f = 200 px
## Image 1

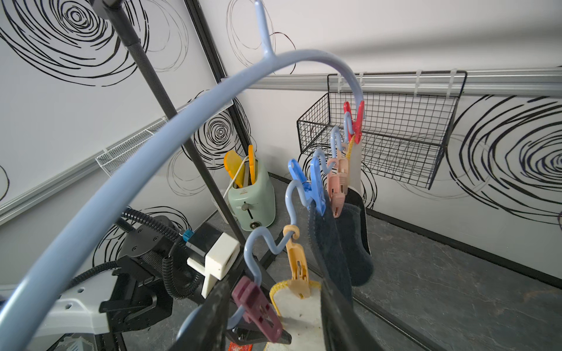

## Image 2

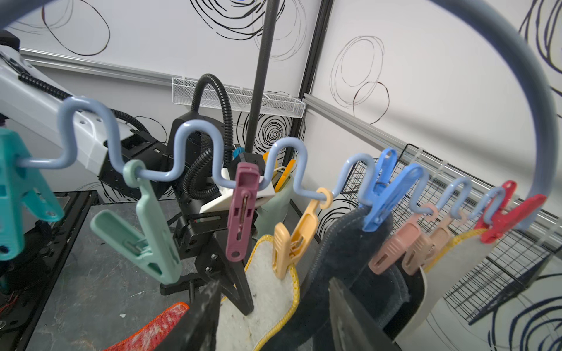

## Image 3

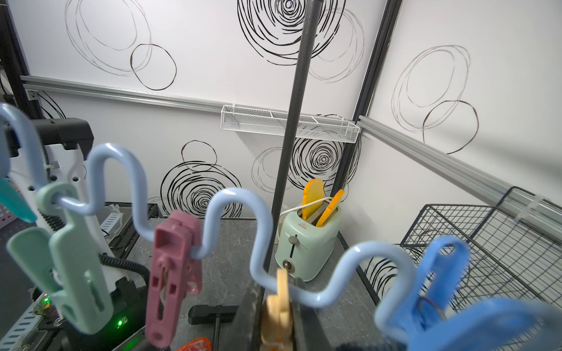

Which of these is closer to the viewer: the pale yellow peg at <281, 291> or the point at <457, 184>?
pale yellow peg at <281, 291>
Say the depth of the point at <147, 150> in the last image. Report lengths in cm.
67.6
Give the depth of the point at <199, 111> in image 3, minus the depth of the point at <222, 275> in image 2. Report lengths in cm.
42.4
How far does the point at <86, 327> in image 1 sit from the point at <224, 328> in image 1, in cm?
30.1
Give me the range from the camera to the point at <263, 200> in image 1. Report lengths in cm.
65.3
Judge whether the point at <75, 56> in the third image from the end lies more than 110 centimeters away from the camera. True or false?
false
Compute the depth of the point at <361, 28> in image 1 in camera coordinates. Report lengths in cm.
41.0
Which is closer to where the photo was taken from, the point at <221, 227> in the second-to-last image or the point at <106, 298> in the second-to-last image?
point at <221, 227> in the second-to-last image
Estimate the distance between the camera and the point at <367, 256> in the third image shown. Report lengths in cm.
7.1
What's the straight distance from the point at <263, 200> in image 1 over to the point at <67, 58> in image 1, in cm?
61.5
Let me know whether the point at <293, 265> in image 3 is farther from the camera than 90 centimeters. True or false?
false
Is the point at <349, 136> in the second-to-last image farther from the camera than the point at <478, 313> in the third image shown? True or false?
true
